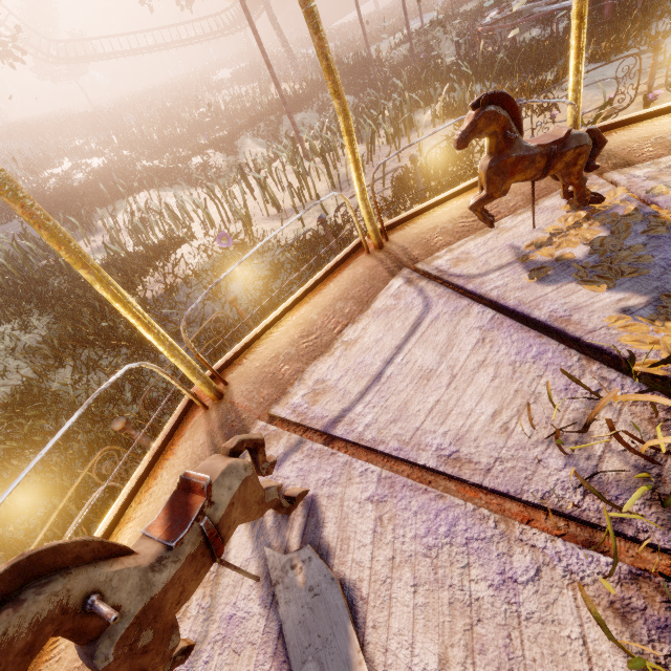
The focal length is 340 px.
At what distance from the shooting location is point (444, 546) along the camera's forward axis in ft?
4.48

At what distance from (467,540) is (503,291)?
155cm

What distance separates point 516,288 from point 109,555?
244 centimetres

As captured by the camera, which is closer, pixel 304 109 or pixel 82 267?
pixel 82 267

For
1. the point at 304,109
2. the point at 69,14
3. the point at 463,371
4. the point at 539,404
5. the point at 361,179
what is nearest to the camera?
the point at 539,404

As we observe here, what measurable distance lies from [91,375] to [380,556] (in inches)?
250

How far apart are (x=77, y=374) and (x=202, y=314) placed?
2204mm

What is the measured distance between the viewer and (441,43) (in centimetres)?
1978

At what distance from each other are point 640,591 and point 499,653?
0.49m

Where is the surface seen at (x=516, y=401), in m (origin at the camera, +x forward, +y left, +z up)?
(1.70, -0.92, -0.33)

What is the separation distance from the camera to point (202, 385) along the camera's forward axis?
2320 millimetres

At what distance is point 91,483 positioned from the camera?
15.0 ft

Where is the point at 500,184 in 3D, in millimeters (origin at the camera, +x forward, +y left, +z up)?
(2236, -1101, 1010)

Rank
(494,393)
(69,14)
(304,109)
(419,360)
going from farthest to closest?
(69,14) → (304,109) → (419,360) → (494,393)

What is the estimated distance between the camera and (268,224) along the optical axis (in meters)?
8.05

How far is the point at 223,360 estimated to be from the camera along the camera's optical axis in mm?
2658

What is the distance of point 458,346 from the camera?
6.79 feet

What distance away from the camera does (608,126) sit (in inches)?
118

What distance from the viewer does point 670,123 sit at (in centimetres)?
274

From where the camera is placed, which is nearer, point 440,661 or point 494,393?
point 440,661

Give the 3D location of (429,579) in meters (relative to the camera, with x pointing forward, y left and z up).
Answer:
(1.32, -0.37, -0.96)

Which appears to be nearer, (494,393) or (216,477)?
(216,477)

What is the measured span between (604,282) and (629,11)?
13262 mm
